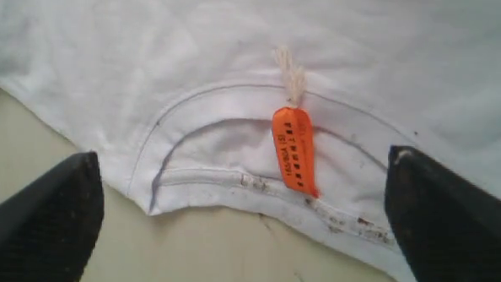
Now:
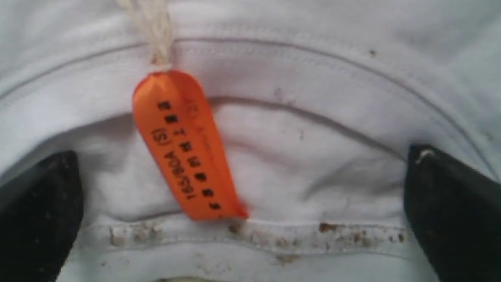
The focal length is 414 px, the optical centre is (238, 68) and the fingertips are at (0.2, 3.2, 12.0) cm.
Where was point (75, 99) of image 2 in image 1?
[245, 104]
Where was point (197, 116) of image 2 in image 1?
[304, 134]
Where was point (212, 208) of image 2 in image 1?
[299, 185]
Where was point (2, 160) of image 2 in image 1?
[202, 121]
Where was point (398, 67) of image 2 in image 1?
[429, 146]
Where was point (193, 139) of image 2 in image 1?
[298, 145]
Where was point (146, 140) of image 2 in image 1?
[274, 138]
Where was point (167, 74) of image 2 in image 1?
[293, 110]
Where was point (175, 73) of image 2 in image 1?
[298, 110]
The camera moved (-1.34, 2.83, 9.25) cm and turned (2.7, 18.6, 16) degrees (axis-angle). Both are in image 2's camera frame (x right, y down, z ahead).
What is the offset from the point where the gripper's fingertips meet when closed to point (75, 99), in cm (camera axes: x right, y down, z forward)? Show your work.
Match in image 1: (245, 104)
Lens distortion: small
Without the rotation = (245, 104) rotated by (-2.7, -18.6, -16) degrees = (121, 142)
Shift in x = 121 - 75 = 46 px
Pixels from centre = 121 - 238 = -117 px
Depth = (focal length * move right - pixels from centre * move ahead) / shift = (414 * (-1.34) - (-117) * 9.25) / 46 = (-554.76 - (-1082.25)) / 46 = 527.49 / 46 = 11.5 cm
Right of the camera = (x - centre x) * depth / focal length = (75 - 238) * 11.5 / 414 = -4.5 cm
Down from the camera = (y - centre y) * depth / focal length = (99 - 68) * 11.5 / 414 = 0.9 cm
From the fingertips = (right, down, depth) - fingertips = (-4.5, 0.9, 11.5) - (0.2, 3.2, 12.0) = (-4.7, -2.3, -0.5) cm
Between the fingers? no
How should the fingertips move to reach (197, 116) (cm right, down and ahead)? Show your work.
Match in image 1: (304, 134)
Lens distortion: small
Without the rotation = (304, 134) rotated by (-2.7, -18.6, -16) degrees = (189, 152)
Shift in y = 152 - 116 = 36 px
Pixels from centre = 152 - 68 = 84 px
Depth = (focal length * move down - pixels from centre * move ahead) / shift = (414 * 2.83 - 84 * 9.25) / 36 = (1171.62 - 777) / 36 = 394.62 / 36 = 11.0 cm
Right of the camera = (x - centre x) * depth / focal length = (197 - 238) * 11.0 / 414 = -1.1 cm
Down from the camera = (y - centre y) * depth / focal length = (116 - 68) * 11.0 / 414 = 1.3 cm
From the fingertips = (right, down, depth) - fingertips = (-1.1, 1.3, 11.0) - (0.2, 3.2, 12.0) = (-1.3, -1.9, -1.0) cm
Between the fingers? no
